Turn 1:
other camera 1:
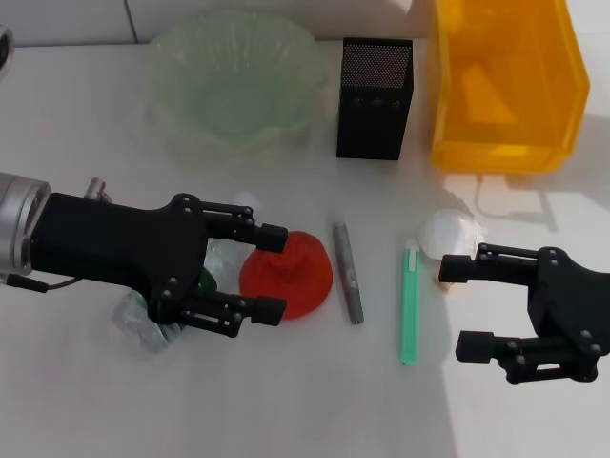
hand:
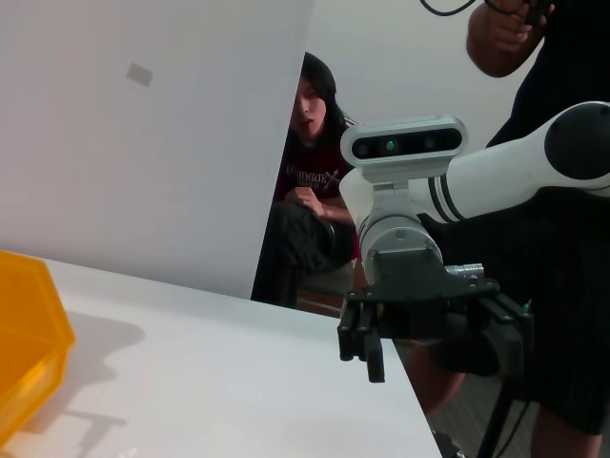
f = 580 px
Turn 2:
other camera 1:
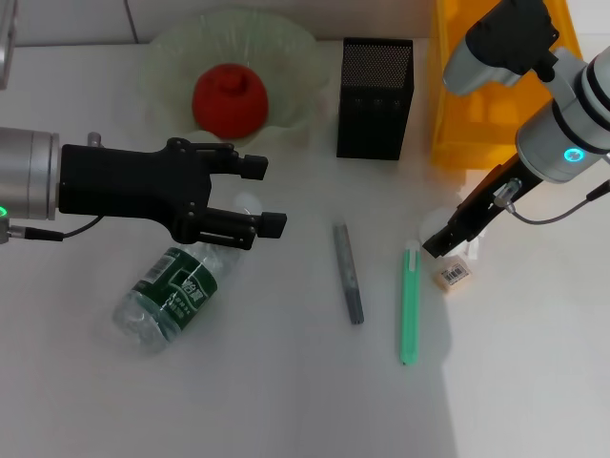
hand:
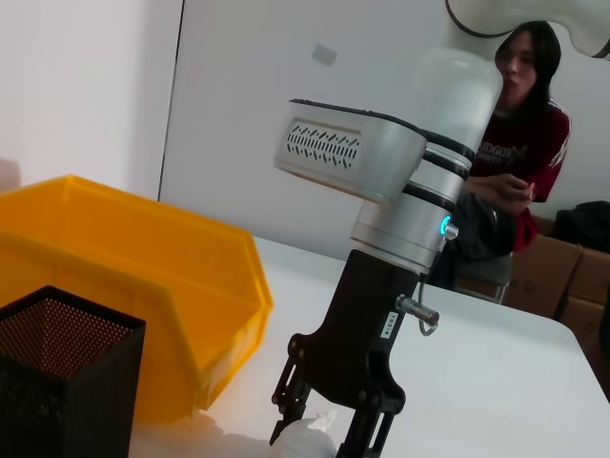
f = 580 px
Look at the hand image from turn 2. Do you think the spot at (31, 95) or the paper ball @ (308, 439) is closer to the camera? The paper ball @ (308, 439).
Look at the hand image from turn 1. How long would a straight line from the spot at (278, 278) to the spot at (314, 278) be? 34 cm.
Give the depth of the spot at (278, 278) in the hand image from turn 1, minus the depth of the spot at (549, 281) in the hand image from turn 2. -73 cm.
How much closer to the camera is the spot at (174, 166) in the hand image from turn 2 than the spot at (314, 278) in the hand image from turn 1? 126 cm.
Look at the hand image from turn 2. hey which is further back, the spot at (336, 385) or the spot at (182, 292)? The spot at (182, 292).
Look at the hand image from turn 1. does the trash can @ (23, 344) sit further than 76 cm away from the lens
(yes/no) No.
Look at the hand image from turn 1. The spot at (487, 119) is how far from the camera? 286 cm.
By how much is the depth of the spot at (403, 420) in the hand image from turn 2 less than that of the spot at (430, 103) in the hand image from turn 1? 231 cm.
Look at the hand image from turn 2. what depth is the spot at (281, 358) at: 54 cm.
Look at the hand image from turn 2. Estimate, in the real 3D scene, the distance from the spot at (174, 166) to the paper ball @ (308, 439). 56 cm.
